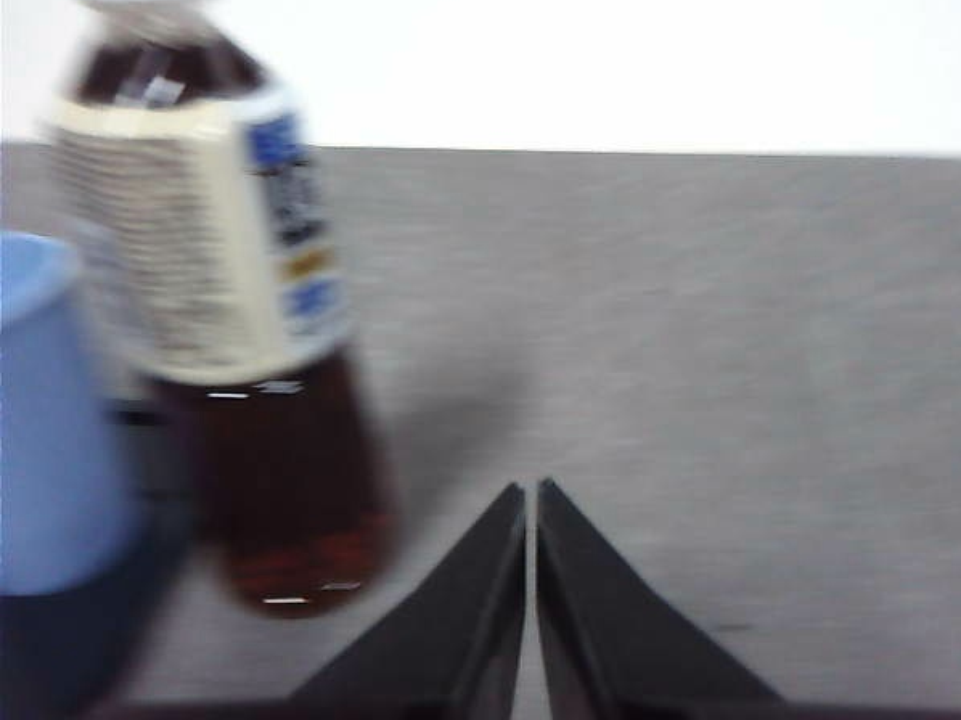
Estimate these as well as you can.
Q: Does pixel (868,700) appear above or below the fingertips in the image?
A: In the image, pixel (868,700) is below the fingertips.
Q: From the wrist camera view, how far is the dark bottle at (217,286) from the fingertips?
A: I'd put it at 11 centimetres.
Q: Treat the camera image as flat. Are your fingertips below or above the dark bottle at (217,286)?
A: In the camera image, the fingertips are below the dark bottle at (217,286).
